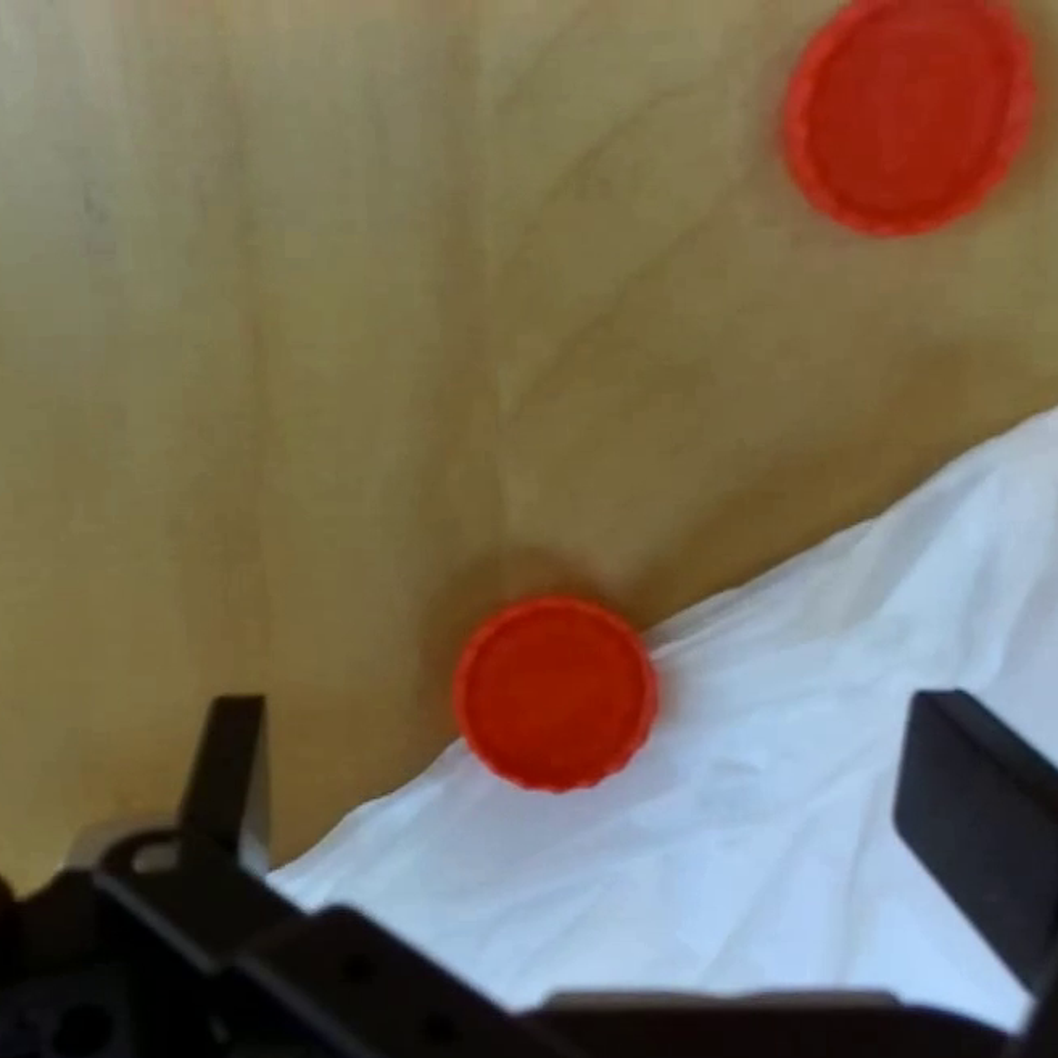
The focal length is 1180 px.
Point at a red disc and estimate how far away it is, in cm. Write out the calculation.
Pixel: (557, 691)
Edges: (453, 693), (659, 693)
Apparent size = 659 - 453 = 206 px
Real size ≈ 3.2 cm
Distance = focal length * real size / apparent size = 1180 * 3.2 / 206 = 18.3 cm
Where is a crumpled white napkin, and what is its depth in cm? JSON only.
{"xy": [783, 852], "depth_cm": 20.6}
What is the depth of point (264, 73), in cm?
15.8
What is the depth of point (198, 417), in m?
0.175
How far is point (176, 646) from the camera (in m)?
0.189
